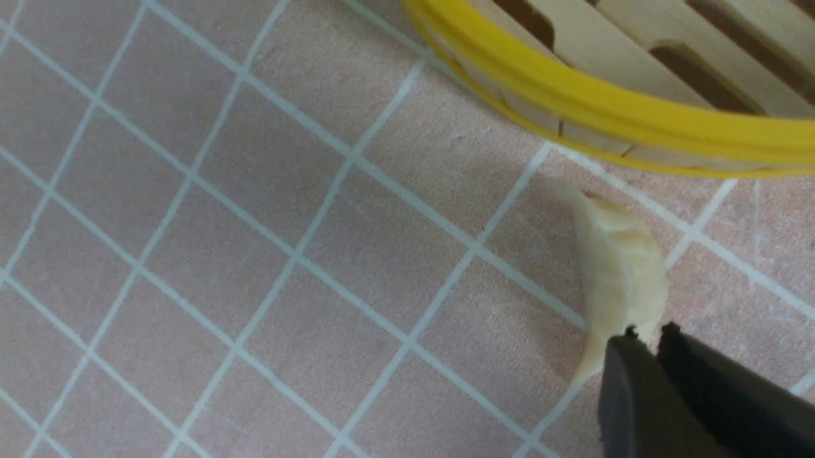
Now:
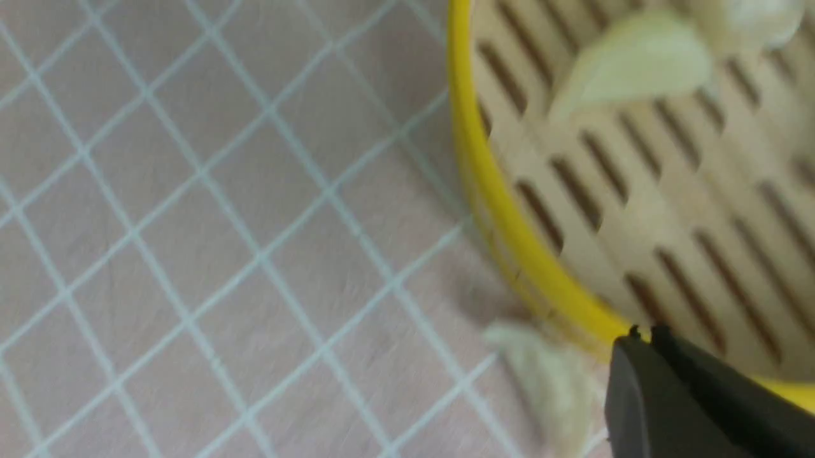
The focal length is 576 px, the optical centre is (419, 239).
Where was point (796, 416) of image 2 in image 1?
on the gripper
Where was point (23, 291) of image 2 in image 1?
out of view
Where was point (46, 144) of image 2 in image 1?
out of view
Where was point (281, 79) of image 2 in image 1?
out of view
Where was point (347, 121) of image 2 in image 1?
out of view
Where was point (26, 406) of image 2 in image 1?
out of view
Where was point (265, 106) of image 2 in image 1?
out of view
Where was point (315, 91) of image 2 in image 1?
out of view
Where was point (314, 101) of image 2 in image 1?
out of view
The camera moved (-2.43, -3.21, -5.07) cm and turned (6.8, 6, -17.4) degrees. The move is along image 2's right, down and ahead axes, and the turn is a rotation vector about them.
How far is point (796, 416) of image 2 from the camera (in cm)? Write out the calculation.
Match in image 1: it moves with the camera, so can't triangulate
Depth ≈ 8.4 cm
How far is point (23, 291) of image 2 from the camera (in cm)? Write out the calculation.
Match in image 1: out of view, so can't triangulate
Depth ≈ 28.3 cm
